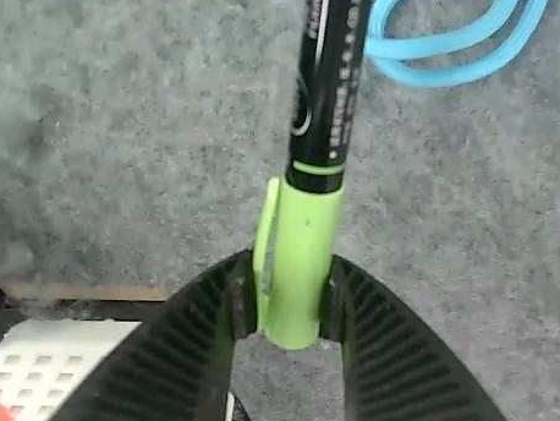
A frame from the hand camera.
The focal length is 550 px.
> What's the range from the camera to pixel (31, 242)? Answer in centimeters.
Around 21.3 cm
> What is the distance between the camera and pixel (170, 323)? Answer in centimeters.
Around 10.4 cm
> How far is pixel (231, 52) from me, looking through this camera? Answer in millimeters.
Around 182 mm
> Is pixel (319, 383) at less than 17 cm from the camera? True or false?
False
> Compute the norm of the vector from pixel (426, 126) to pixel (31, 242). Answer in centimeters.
Around 15.0 cm
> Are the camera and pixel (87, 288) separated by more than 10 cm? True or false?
True
